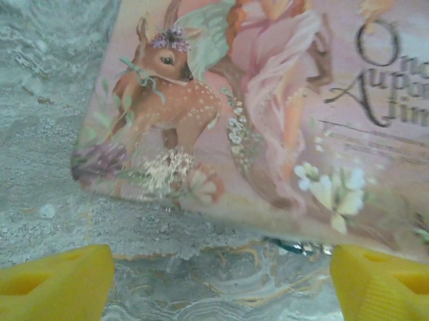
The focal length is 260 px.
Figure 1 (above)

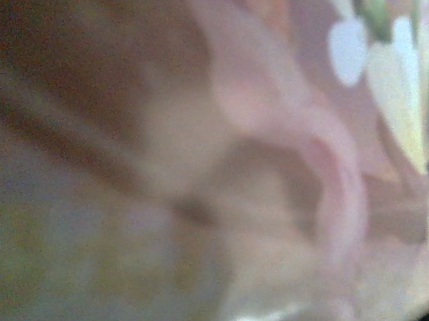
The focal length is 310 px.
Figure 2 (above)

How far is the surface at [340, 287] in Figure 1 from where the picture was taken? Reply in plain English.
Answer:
The surface at [340, 287] in Figure 1 is at a depth of 0.087 m.
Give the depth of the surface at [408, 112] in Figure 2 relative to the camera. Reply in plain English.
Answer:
Measured from the camera, the surface at [408, 112] in Figure 2 is 0.195 m away.
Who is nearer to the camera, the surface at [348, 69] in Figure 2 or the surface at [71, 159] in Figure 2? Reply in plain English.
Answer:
Of the surface at [348, 69] in Figure 2 and the surface at [71, 159] in Figure 2, the lower depth value goes to the surface at [71, 159] in Figure 2.
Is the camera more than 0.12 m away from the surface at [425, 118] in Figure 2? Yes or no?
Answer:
yes
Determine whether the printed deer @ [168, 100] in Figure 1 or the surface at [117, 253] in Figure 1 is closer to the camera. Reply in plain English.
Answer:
Of the printed deer @ [168, 100] in Figure 1 and the surface at [117, 253] in Figure 1, the one in front from the camera's view is the printed deer @ [168, 100] in Figure 1.
